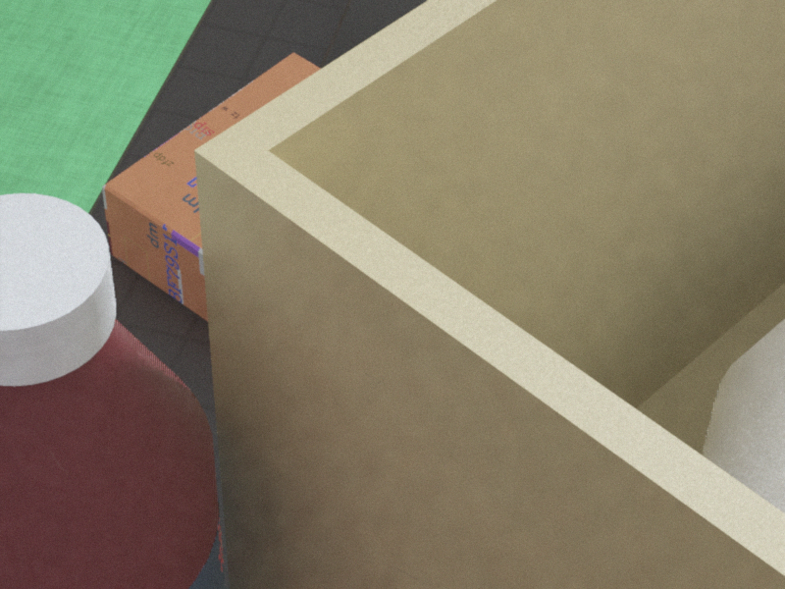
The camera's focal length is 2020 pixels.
distance from camera to the spot at [7, 310]: 31.0 cm.
distance from the spot at [659, 178] to the spot at [651, 572]: 16.6 cm.
farther from lens, the spot at [715, 164] or the spot at [651, 572]: The spot at [715, 164].
camera depth of the spot at [85, 461]: 32.9 cm.
the spot at [88, 434] depth estimate: 32.8 cm.
camera-to-spot at [659, 178] distance: 44.8 cm.
the spot at [663, 48] observed depth: 41.6 cm.
